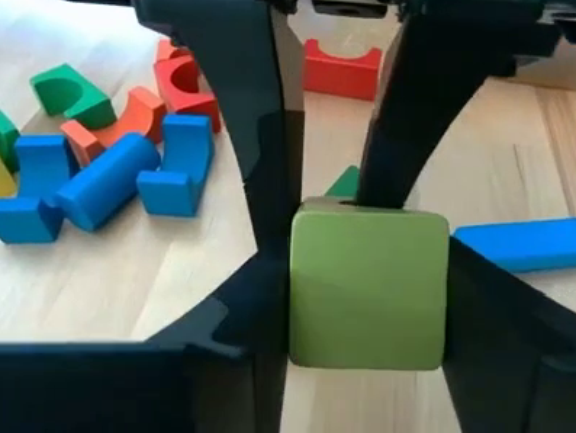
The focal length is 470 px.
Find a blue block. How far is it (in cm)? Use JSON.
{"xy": [539, 244], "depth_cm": 25.7}
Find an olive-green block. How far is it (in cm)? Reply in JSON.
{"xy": [367, 255], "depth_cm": 9.0}
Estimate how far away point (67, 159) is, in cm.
28.7
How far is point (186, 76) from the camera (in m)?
0.346
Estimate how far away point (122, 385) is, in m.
0.035
